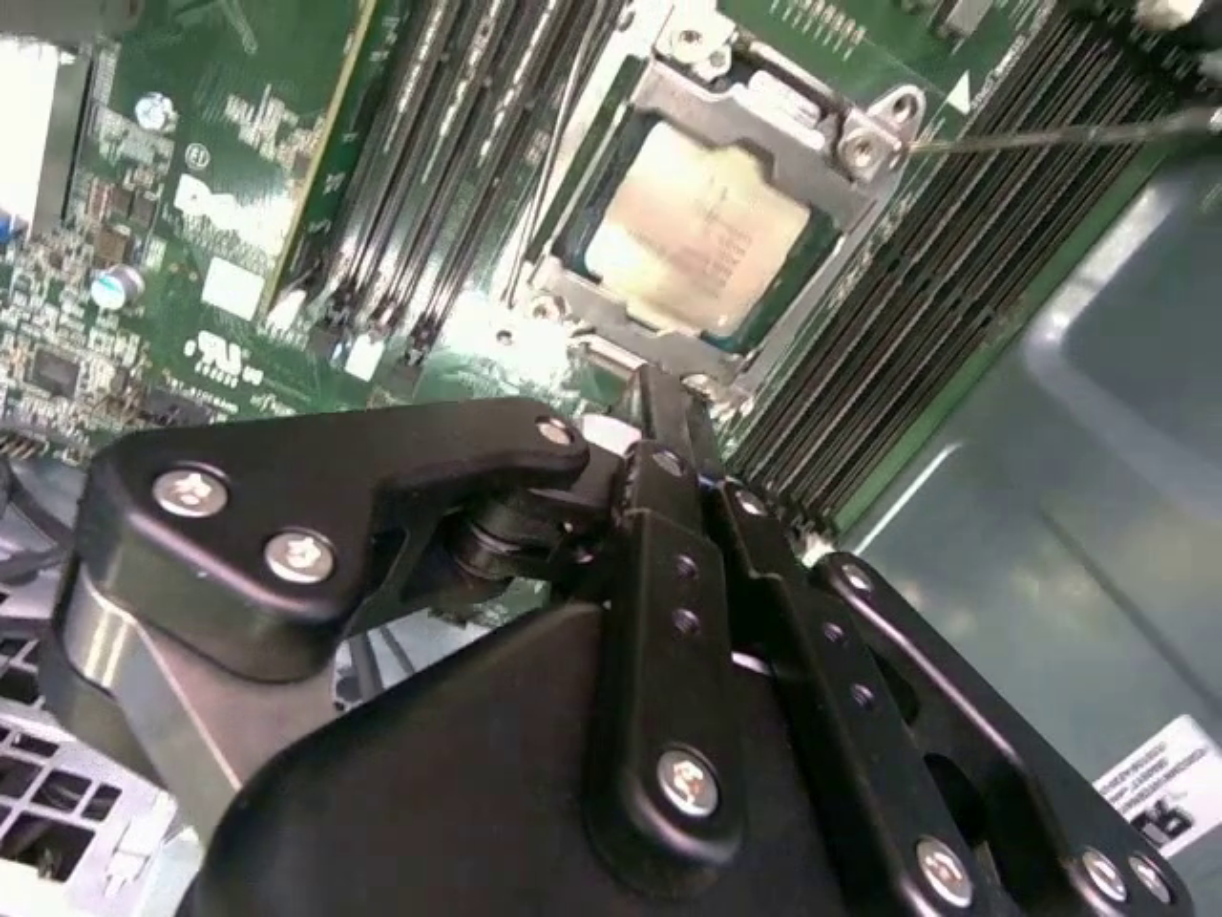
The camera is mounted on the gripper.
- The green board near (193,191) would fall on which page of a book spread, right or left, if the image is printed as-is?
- left
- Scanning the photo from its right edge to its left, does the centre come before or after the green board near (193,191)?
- before
